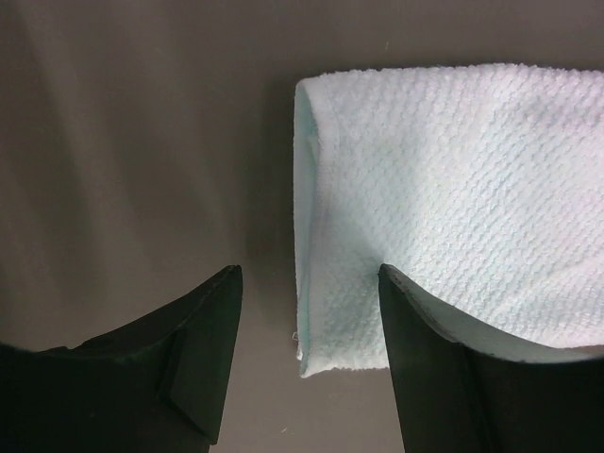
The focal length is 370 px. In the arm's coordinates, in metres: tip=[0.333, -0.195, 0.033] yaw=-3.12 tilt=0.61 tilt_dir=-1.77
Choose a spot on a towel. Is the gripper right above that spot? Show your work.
Towel: at (458, 176)
Spot straight below the gripper: (309, 274)
Offset right in the picture ≈ 0.058 m
Offset up in the picture ≈ 0.039 m
Picture right, in the arm's axes = (cos(yaw), sin(yaw)) = (cos(-3.12), sin(-3.12)) = (-1.000, -0.022)
Picture up, in the arm's axes = (-sin(yaw), cos(yaw)) = (0.022, -1.000)
Move = offset right × picture right + offset up × picture up = 0.058 × (-1.000, -0.022) + 0.039 × (0.022, -1.000) = (-0.057, -0.040) m
Target = tip + move = (0.333, -0.195) + (-0.057, -0.040) = (0.276, -0.235) m
Length of the move = √((-0.057)² + (-0.040)²) = 0.070 m
Lined up (within 0.02 m)? 0.070 ≥ 0.02, so no
